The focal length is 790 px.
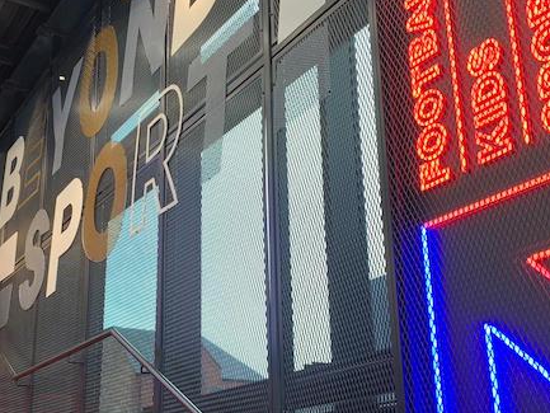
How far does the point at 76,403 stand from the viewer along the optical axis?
19.0 feet

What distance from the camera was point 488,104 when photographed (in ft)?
9.54

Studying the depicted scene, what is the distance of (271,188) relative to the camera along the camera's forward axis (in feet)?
13.7

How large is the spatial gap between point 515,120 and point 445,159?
1.06 ft

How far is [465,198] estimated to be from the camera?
2988 mm

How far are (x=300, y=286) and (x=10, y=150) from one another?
6546 millimetres

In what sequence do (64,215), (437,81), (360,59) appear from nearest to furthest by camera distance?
(437,81), (360,59), (64,215)

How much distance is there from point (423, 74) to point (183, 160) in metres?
2.32

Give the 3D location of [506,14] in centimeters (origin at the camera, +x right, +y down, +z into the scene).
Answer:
(87, -71, 298)

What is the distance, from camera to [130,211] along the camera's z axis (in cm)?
585

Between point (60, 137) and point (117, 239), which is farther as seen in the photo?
point (60, 137)

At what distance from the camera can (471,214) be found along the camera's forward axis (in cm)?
296

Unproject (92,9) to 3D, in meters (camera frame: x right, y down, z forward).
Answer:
(-1.76, -1.89, 7.75)

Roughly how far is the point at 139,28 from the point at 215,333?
303 centimetres

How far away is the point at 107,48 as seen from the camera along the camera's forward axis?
7081 millimetres

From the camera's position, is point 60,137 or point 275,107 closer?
point 275,107

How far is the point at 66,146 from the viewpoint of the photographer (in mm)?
7567

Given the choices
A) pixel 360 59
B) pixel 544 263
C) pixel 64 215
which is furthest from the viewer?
pixel 64 215

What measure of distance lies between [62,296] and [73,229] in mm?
593

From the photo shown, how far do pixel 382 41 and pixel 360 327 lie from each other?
50.7 inches

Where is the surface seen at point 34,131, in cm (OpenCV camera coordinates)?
(-261, -81, 865)

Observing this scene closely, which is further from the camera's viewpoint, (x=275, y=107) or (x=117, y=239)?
(x=117, y=239)

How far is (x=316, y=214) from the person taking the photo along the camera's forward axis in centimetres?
382
